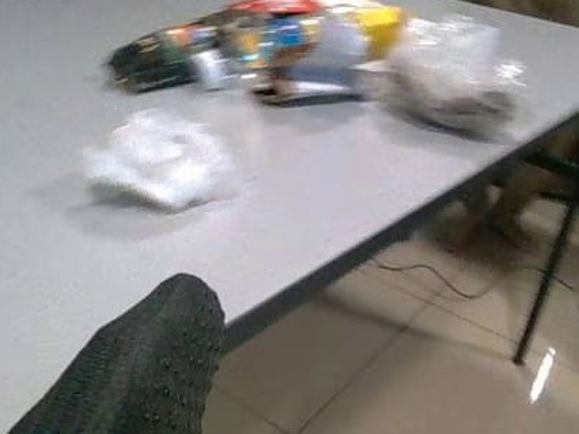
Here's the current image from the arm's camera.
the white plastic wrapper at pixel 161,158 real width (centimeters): 4.9
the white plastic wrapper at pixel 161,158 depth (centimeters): 29.2
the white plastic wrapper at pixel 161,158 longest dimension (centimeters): 7.6
